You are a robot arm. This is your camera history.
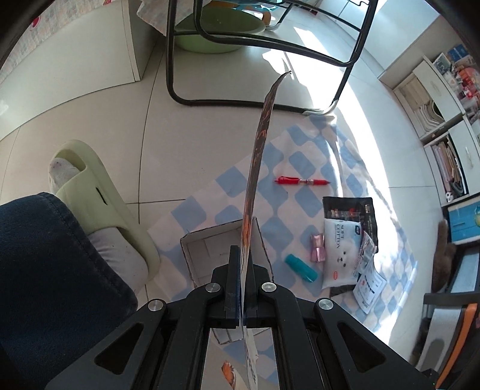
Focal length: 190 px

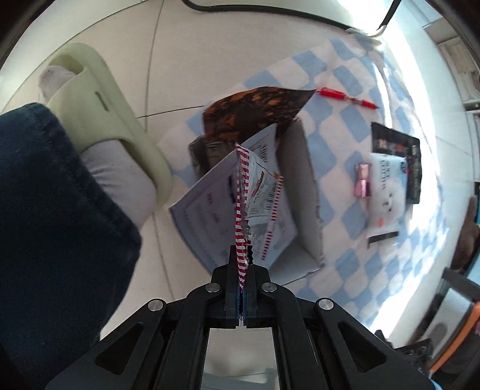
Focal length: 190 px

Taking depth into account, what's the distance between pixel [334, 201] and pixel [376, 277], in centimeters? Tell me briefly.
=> Between pixel [334, 201] and pixel [376, 277], the distance is 12.5 centimeters.
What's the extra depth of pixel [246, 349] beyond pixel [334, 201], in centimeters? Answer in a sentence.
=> Relative to the camera, pixel [246, 349] is deeper than pixel [334, 201] by 3.9 centimeters.
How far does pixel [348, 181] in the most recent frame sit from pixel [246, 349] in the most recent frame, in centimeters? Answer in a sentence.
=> The real-world distance between pixel [246, 349] in the most recent frame and pixel [348, 181] in the most recent frame is approximately 25.1 centimeters.
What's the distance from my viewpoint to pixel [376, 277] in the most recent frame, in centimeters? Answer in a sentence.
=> Measured from the camera, pixel [376, 277] in the most recent frame is 17.1 centimeters away.
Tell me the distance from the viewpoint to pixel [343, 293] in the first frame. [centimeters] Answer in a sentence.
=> The camera sees pixel [343, 293] in the first frame at a depth of 30.2 centimeters.
